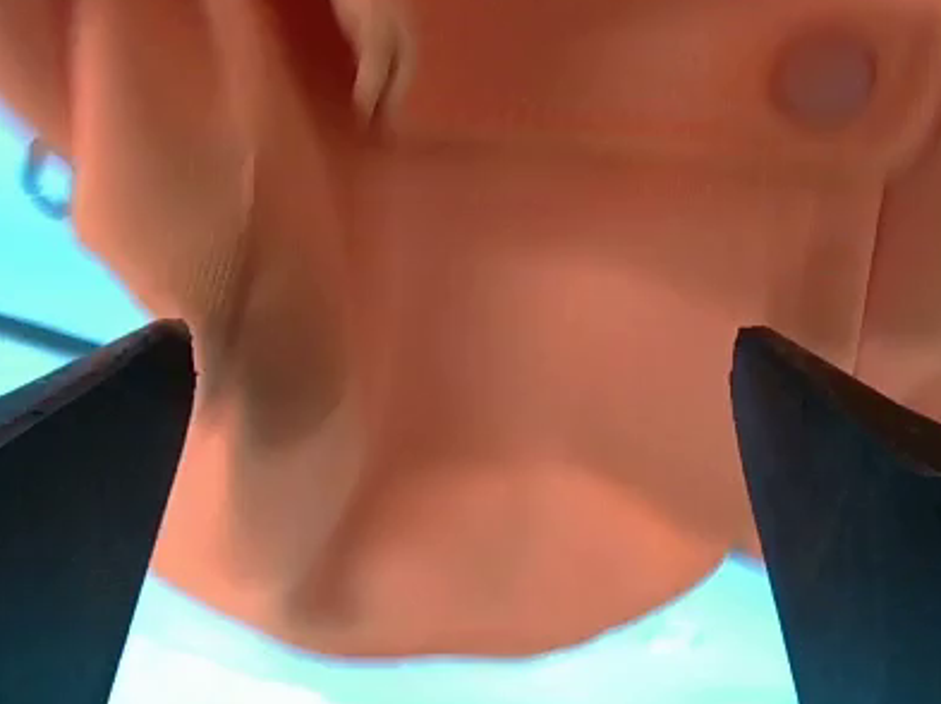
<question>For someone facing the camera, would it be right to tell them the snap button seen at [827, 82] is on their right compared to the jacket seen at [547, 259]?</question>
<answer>no</answer>
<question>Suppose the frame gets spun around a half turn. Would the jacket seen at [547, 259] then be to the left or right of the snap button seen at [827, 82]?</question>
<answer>right</answer>
